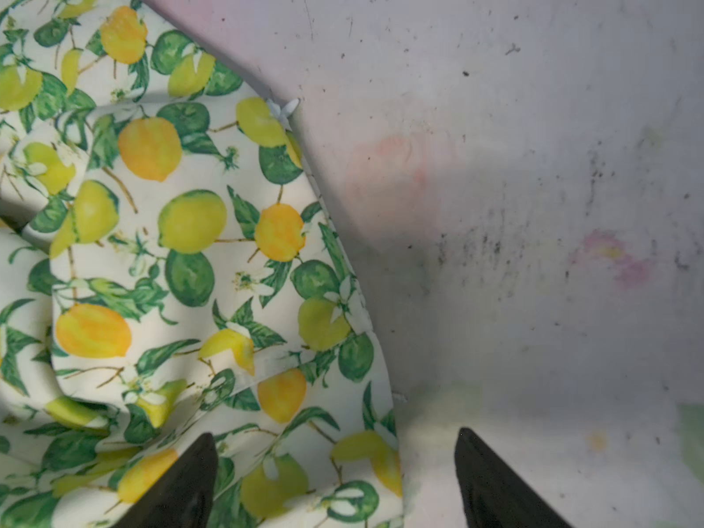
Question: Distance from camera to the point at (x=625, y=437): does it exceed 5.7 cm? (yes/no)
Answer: yes

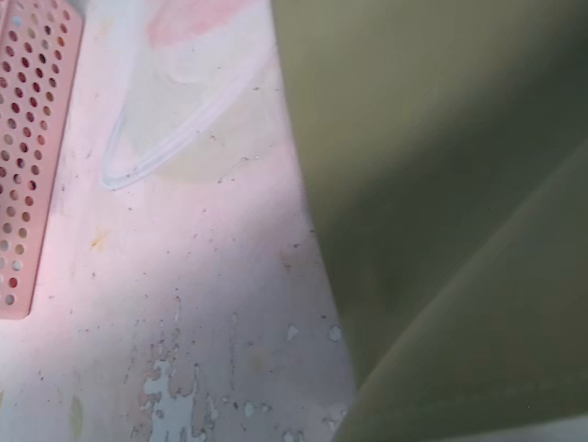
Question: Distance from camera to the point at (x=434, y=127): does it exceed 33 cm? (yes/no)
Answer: no

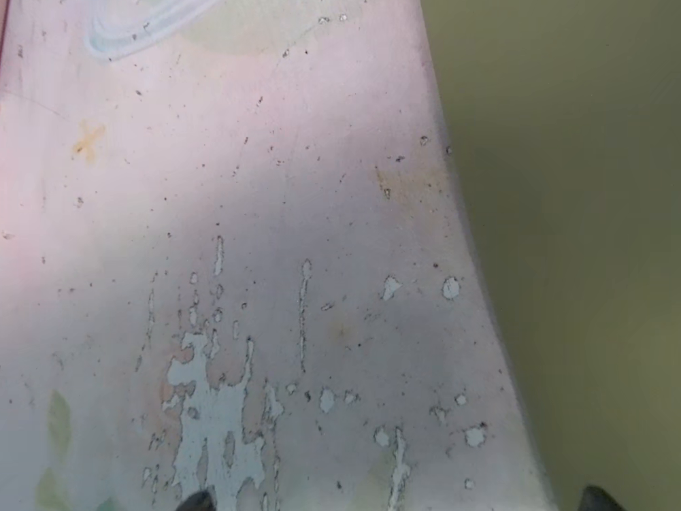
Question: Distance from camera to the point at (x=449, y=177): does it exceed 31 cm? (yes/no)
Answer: no

